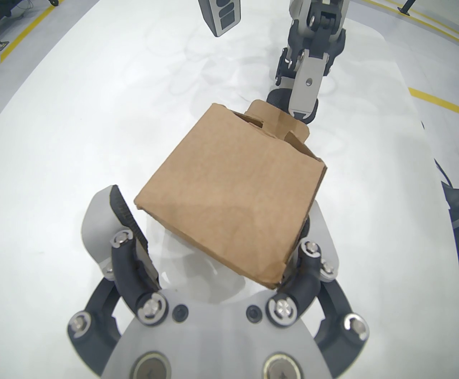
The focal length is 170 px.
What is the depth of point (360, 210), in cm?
18.6
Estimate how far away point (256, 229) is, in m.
0.085
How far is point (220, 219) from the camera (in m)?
0.083
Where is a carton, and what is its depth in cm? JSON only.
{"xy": [232, 201], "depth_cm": 8.7}
